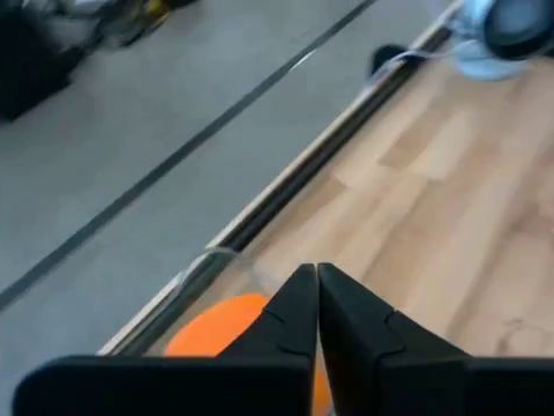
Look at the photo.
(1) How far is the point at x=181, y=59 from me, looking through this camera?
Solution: Roughly 2.432 m.
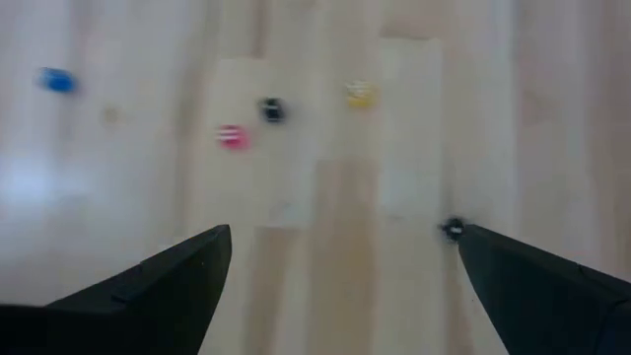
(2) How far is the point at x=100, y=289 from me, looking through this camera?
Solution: Roughly 0.063 m.
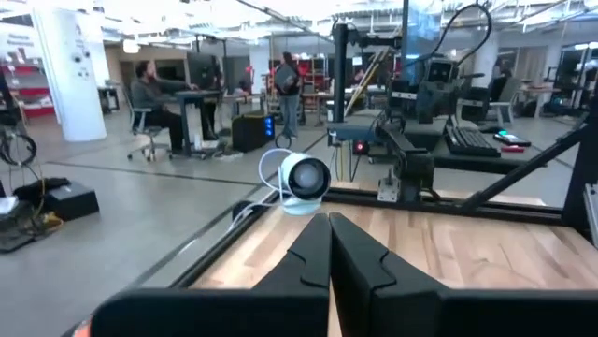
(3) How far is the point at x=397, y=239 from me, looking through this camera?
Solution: Roughly 0.659 m.
